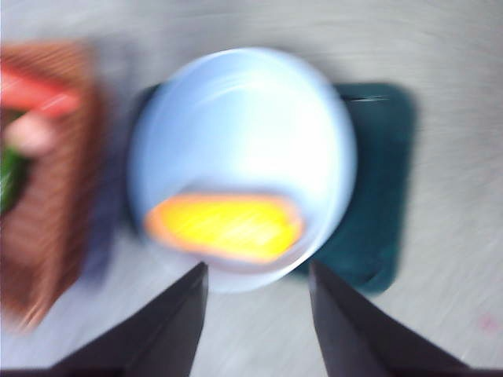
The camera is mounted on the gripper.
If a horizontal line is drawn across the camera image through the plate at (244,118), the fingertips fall below it.
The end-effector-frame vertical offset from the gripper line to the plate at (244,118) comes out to 1.6 centimeters up.
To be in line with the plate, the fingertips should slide 1.2 centimeters to the left.
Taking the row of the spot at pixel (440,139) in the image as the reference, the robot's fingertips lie below it.
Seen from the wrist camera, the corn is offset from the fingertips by 2.6 centimeters to the left.
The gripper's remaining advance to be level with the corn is 13.7 centimeters.
